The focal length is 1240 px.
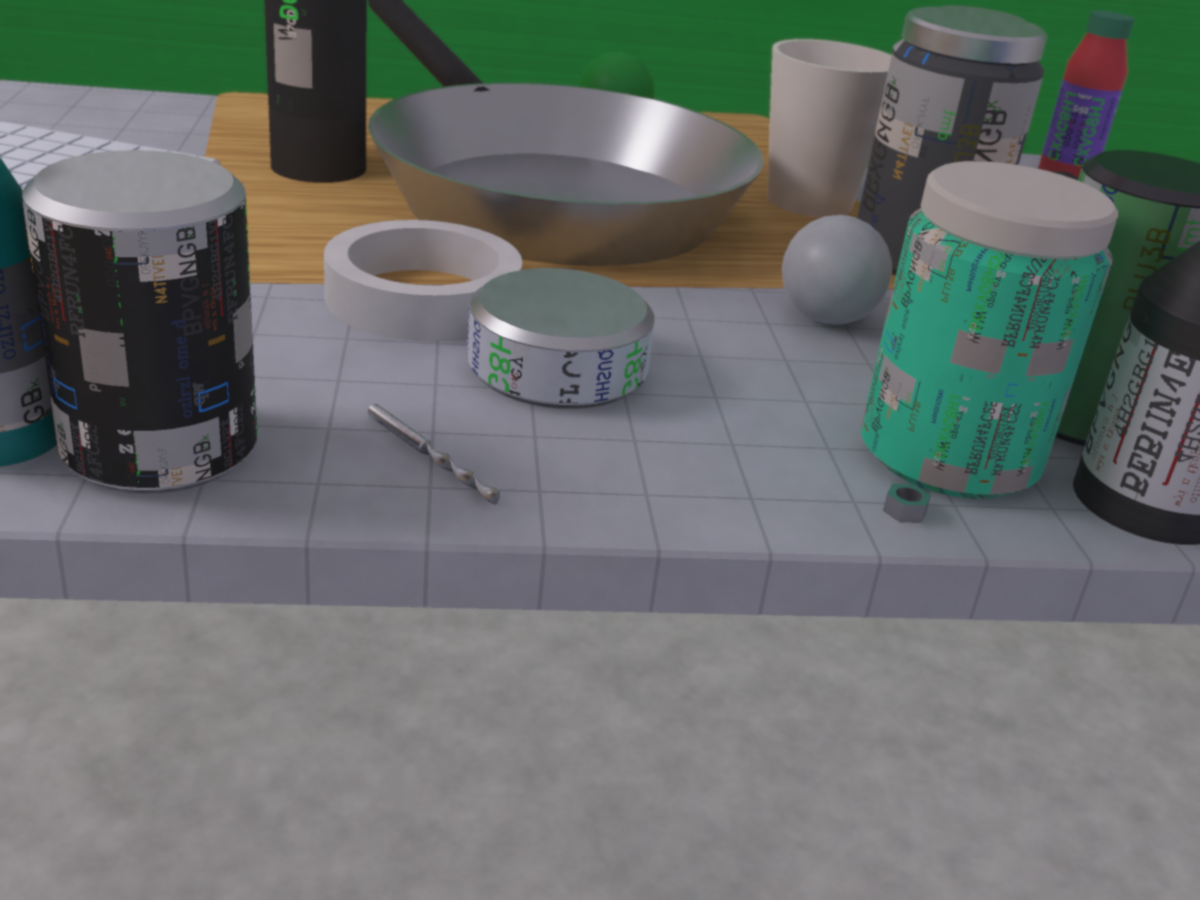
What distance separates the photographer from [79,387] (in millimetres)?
440

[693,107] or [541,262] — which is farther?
[693,107]

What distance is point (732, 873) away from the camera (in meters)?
1.461

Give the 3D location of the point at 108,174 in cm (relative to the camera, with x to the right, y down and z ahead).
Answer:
(-17.3, -9.7, 43.8)

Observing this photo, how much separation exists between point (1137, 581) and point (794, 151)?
1.295ft

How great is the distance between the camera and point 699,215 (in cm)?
69.7

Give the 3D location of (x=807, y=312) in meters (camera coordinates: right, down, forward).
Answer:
(0.108, -0.072, 0.648)

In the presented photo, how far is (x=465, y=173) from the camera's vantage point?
0.804 m

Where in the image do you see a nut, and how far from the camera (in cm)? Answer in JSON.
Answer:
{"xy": [906, 503], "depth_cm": 49.5}

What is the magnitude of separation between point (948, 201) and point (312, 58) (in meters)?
0.422

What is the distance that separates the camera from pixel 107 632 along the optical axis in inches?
67.63

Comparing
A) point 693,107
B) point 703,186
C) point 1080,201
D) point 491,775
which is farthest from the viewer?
point 693,107

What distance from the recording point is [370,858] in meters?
1.428

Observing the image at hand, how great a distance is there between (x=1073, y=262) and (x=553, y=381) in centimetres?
21.6

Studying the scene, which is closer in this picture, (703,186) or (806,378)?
(806,378)

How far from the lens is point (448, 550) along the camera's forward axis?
45.5 centimetres

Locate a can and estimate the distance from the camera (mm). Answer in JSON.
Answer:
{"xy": [559, 337], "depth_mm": 535}

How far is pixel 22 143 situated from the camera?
73.2 cm

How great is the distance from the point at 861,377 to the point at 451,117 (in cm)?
36.3
